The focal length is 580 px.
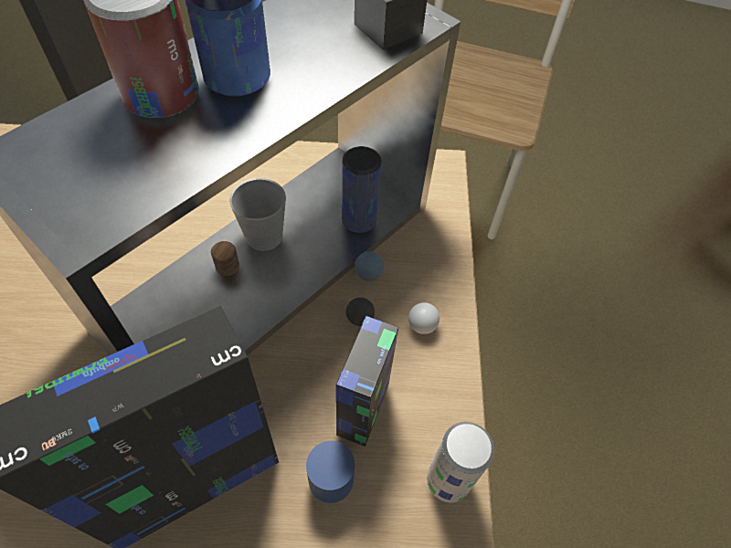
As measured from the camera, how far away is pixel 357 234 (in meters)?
0.88

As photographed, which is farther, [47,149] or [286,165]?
[286,165]

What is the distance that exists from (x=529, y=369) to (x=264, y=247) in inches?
47.65

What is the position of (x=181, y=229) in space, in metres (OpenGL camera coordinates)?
(-0.282, 0.068, -0.895)

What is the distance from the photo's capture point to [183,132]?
21.68 inches

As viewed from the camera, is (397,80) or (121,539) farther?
(397,80)

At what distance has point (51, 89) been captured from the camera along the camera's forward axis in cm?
244.2

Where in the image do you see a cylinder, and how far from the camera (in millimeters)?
(330, 471), 641 millimeters

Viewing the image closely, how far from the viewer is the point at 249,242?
847mm

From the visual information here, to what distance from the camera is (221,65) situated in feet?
1.79

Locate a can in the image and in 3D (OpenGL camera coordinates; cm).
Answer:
(360, 188), at (-0.7, 11.6, -79.6)

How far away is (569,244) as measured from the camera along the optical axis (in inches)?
82.19

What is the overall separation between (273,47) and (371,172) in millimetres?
212

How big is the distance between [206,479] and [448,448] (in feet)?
0.84

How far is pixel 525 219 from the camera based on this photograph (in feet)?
7.03

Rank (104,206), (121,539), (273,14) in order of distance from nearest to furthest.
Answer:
(104,206), (121,539), (273,14)

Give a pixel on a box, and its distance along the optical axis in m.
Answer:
(365, 380), 0.597 m

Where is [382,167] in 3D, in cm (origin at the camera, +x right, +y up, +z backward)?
(2.7, 16.9, -92.6)

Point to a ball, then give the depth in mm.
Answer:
[369,266], 822 mm

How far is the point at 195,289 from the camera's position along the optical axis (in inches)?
32.18

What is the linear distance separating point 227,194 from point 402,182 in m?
0.28
